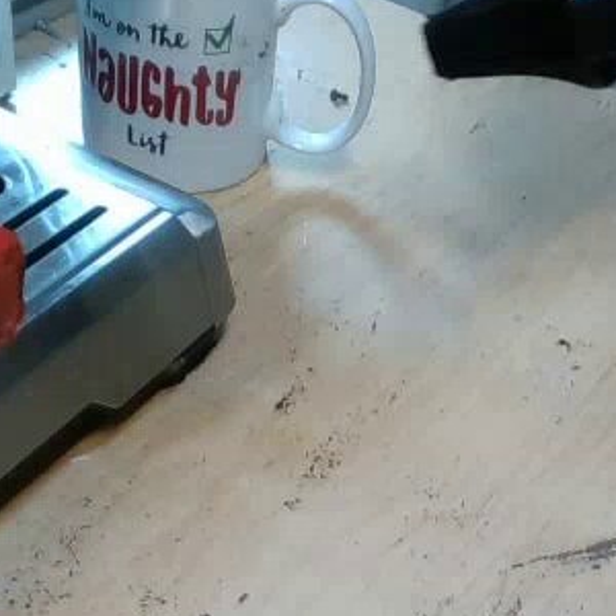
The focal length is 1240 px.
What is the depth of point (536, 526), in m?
0.415
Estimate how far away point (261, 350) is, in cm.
45.9
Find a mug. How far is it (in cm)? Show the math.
Pixel: (177, 42)
Opposite edges: (81, 47), (370, 34)
Span in the image = √((370 - 81)² + (47 - 34)²) = 289 px
True span ≈ 11.7 cm
Depth = focal length × true span / span in the image = 1240 × 11.7 / 289 = 50.2 cm
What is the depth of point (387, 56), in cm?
64.9
